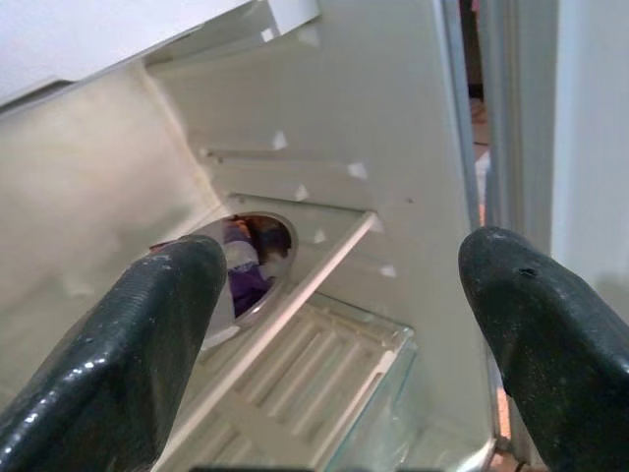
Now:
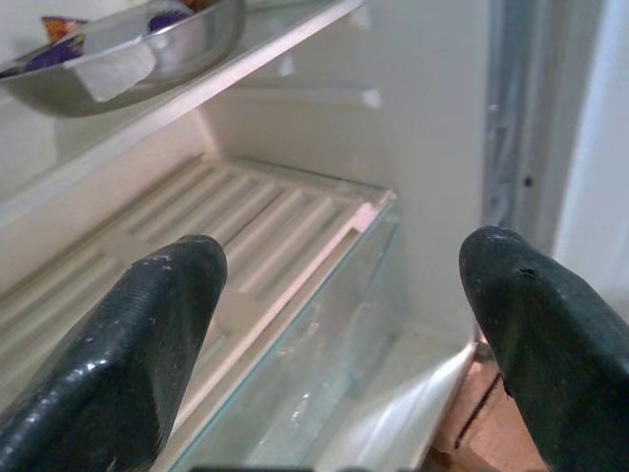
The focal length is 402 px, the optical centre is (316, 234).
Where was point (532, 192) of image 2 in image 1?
hidden
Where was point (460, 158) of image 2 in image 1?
[459, 318]
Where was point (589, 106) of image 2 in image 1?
hidden
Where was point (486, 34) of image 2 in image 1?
hidden
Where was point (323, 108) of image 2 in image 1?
[351, 269]
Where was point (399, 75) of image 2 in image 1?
[406, 263]
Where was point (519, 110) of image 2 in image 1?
hidden
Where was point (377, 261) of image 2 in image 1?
[401, 383]
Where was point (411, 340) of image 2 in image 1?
[436, 435]
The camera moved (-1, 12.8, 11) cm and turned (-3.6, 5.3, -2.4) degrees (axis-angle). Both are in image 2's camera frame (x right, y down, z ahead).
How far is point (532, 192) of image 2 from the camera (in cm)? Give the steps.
Same point in image 1: hidden, so can't triangulate
Depth by eye ≈ 31.2 cm
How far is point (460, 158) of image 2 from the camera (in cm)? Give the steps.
Same point in image 1: (459, 318)
Lens distortion: small
Corrected for the turn = (459, 318) rotated by (3.6, -5.3, 2.4) degrees = (414, 295)
Disparity in y = 295 - 158 = 137 px
Pixels from centre = 295 - 234 = 61 px
Depth = (focal length × move down - pixels from centre × move ahead) / disparity = (402 × 12.8 - 61 × 11) / 137 = (5145.6 - 671) / 137 = 4474.6 / 137 = 32.7 cm
